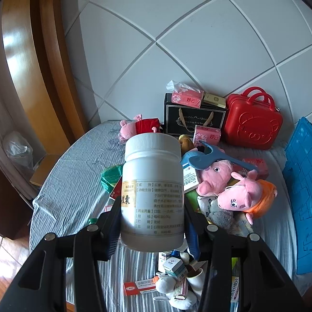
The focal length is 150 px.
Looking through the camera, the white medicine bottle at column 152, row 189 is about 3 in away.
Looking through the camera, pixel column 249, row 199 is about 10 in away.
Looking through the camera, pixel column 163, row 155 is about 4 in away.
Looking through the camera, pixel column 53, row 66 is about 20 in away.
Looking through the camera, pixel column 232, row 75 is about 22 in away.
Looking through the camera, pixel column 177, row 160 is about 4 in away.
